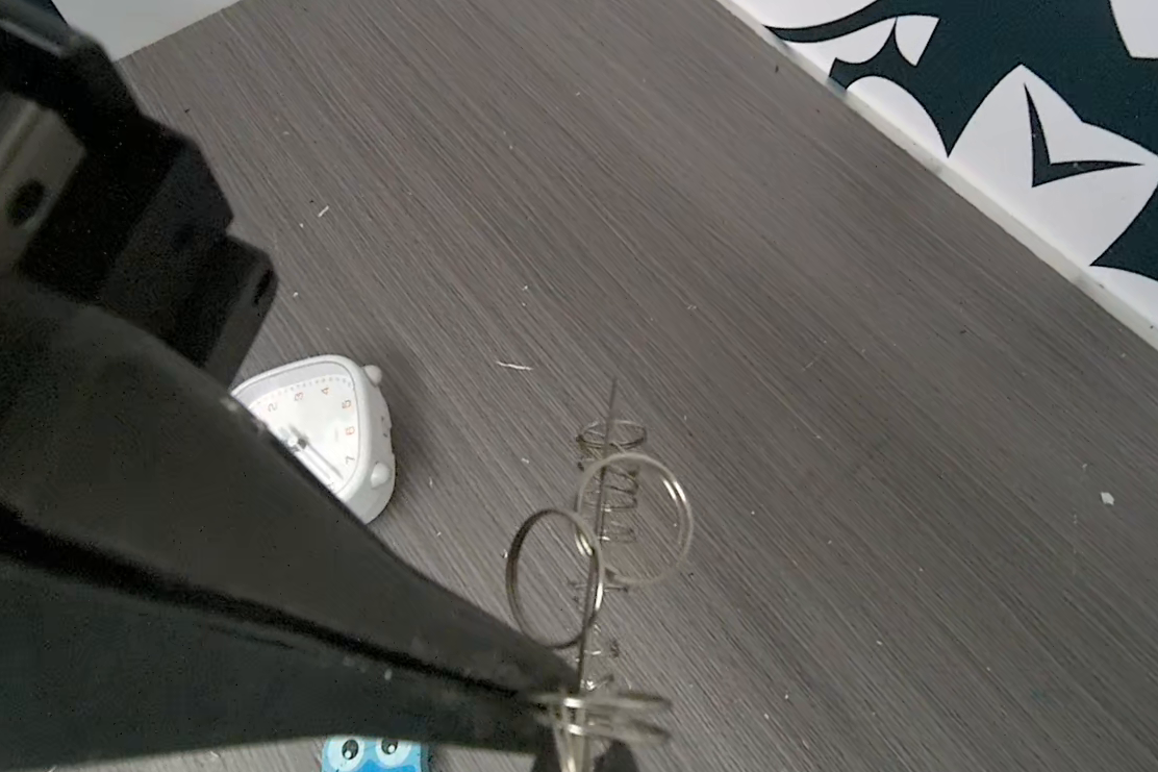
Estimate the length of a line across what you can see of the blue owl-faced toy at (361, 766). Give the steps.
Actual span: about 5.0 cm
Edges: (322, 766), (426, 766)
Span in pixels = 426 - 322 = 104 px
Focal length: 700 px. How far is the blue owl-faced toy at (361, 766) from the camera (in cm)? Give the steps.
Depth = focal length * actual span / span in pixels = 700 * 5.0 / 104 = 33.7 cm
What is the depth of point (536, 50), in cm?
57.9
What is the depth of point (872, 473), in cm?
41.2
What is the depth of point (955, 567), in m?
0.387
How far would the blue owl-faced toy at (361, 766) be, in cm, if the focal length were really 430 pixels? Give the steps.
Depth = focal length * actual span / span in pixels = 430 * 5.0 / 104 = 20.7 cm
